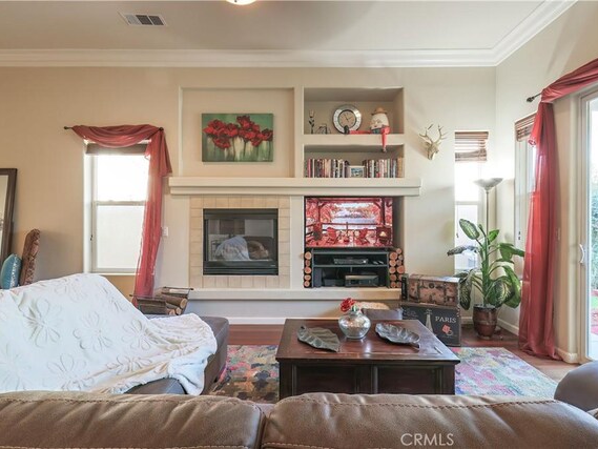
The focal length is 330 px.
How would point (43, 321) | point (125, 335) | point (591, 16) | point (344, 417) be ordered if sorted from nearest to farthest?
point (344, 417) → point (43, 321) → point (125, 335) → point (591, 16)

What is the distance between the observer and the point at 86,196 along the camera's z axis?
3947 millimetres

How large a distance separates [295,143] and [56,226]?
3.02 metres

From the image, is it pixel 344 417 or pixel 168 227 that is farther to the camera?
pixel 168 227

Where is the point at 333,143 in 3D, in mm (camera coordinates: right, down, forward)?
(413, -962, 3869)

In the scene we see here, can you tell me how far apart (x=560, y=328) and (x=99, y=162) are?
5214 mm

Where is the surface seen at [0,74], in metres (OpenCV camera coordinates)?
(-3.53, -1.78, 3.88)

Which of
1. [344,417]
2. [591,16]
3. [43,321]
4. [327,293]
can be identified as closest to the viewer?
[344,417]

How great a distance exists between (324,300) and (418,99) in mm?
2632

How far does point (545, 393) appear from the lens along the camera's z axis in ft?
7.41

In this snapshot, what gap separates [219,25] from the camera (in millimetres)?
3254

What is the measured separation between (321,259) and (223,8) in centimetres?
279

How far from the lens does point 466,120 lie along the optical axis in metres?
3.85

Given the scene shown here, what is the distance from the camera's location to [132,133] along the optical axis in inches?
149

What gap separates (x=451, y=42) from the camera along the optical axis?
354 cm

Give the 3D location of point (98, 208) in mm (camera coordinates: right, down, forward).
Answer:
(-2489, -196, 4056)

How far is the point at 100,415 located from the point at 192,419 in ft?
0.55

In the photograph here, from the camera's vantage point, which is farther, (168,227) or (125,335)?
(168,227)

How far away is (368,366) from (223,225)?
8.69 feet

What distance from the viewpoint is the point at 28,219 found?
3.89 meters

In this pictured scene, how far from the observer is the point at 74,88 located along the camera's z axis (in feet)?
12.7

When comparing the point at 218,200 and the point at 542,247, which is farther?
the point at 218,200

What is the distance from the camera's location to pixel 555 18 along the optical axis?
2.94m
